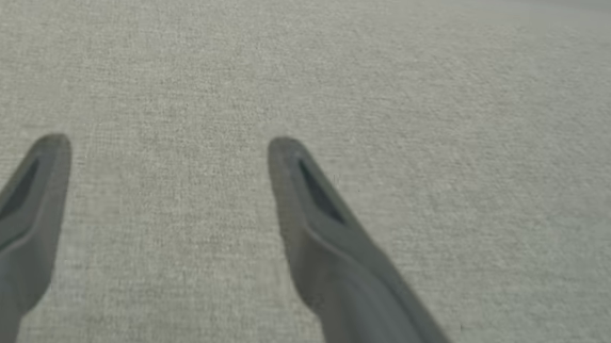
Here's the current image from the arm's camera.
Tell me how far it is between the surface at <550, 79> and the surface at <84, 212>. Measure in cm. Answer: 26.6
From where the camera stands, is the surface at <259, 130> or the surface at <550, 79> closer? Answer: surface at <259, 130>
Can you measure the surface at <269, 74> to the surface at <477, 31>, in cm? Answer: 15.8
